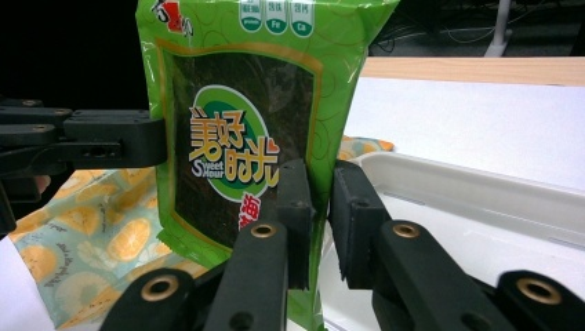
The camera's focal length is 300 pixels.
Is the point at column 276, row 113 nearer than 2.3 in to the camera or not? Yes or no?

no

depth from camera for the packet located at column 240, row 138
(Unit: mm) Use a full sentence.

In camera coordinates, the packet located at column 240, row 138 has a depth of 111 mm.

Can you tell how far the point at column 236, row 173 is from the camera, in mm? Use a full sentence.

Relative to the camera, the point at column 236, row 173 sits at a depth of 118 mm.

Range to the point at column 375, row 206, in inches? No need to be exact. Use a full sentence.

The point at column 375, row 206 appears at a camera distance of 3 in.

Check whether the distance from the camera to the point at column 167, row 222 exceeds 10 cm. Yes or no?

yes

